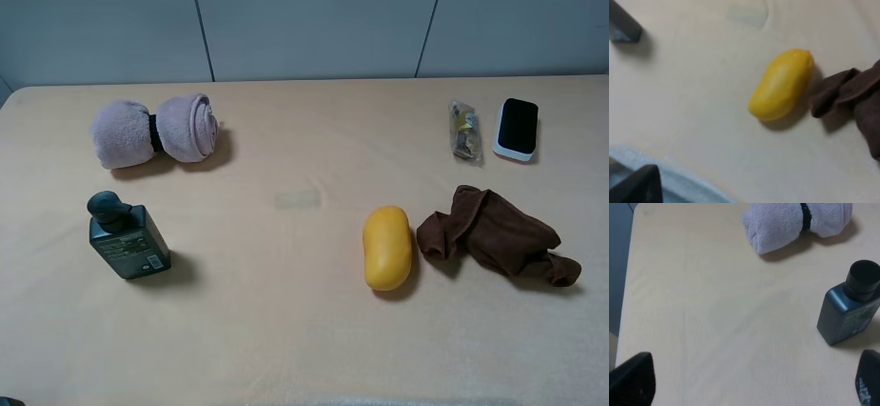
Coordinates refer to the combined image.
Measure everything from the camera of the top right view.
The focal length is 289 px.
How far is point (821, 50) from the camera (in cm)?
44.9
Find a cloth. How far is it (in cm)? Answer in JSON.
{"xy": [878, 108], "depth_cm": 36.0}
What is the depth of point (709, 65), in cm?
48.4
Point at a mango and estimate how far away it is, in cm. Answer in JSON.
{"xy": [781, 83], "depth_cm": 39.3}
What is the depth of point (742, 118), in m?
0.448
